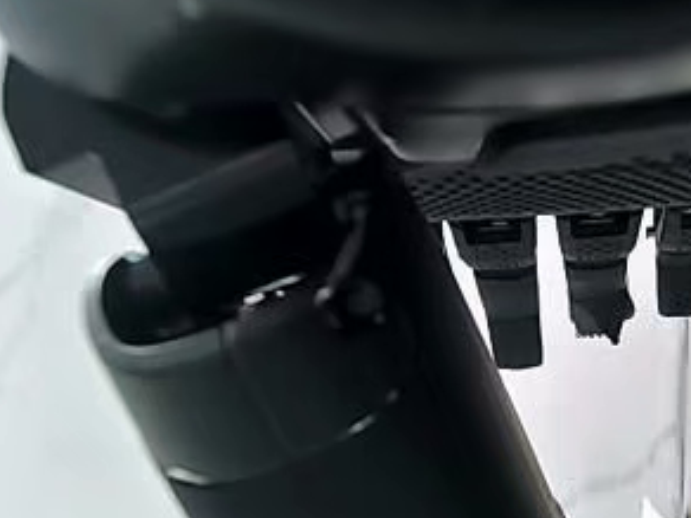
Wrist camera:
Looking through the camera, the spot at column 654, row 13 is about 4.7 centimeters away.
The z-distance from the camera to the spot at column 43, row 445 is 87.7 centimeters.
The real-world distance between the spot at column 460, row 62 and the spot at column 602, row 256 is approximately 10.1 centimeters.
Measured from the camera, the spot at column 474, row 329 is 6.6 centimeters away.
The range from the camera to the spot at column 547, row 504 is 6.6 centimeters.
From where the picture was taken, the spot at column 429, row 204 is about 8.4 centimeters away.
